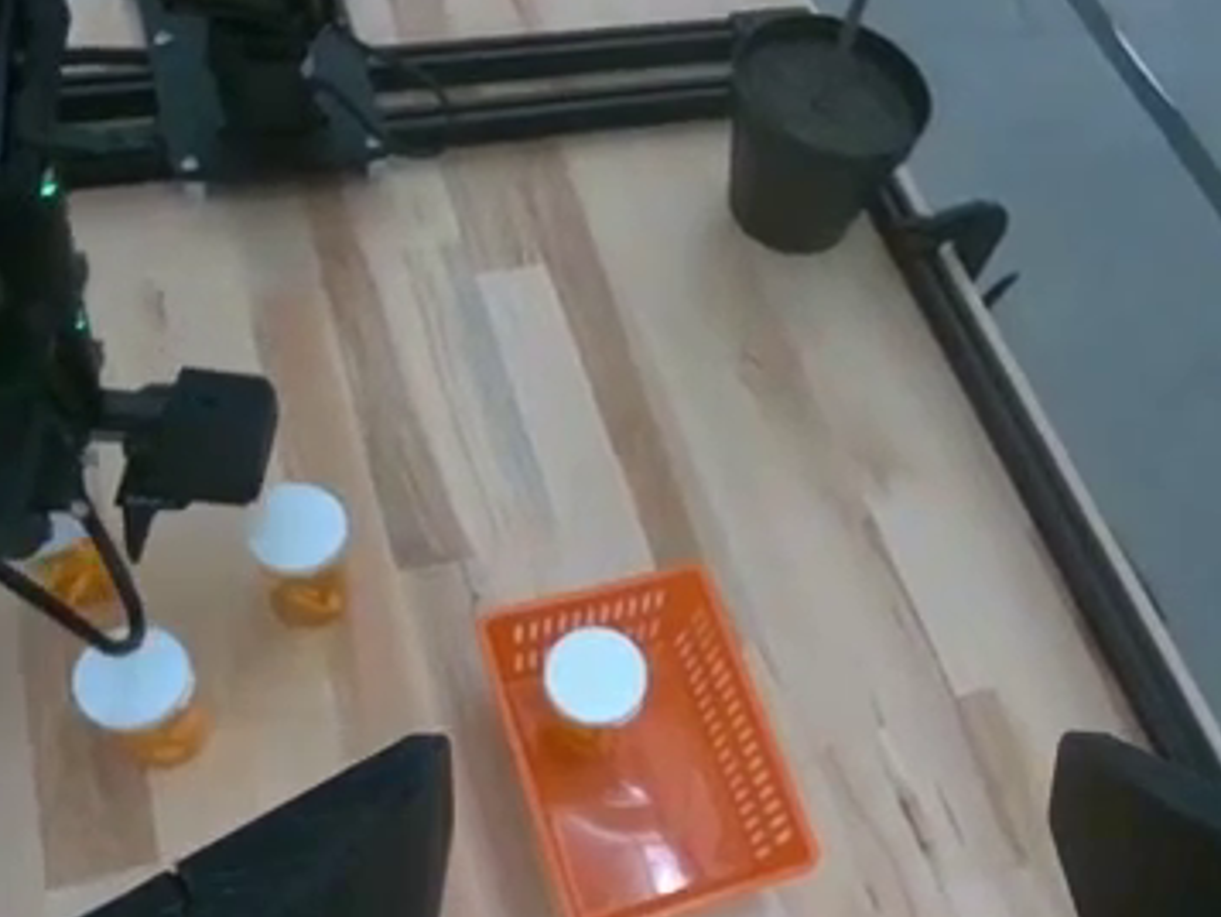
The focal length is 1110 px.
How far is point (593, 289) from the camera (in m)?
0.673
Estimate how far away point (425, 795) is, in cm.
9.5
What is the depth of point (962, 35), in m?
2.305
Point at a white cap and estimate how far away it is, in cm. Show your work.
Pixel: (596, 665)
Edge pixels: (595, 627), (595, 727)
Apparent span = 727 - 627 = 100 px
True span ~ 4.4 cm
Depth = focal length * true span / apparent span = 1110 * 4.4 / 100 = 48.8 cm
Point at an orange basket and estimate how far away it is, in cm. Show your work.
Pixel: (672, 829)
Edge pixels: (594, 588), (697, 904)
Apparent span = sqrt((697 - 594)**2 + (904 - 588)**2) = 332 px
True span ~ 15.2 cm
Depth = focal length * true span / apparent span = 1110 * 15.2 / 332 = 50.8 cm
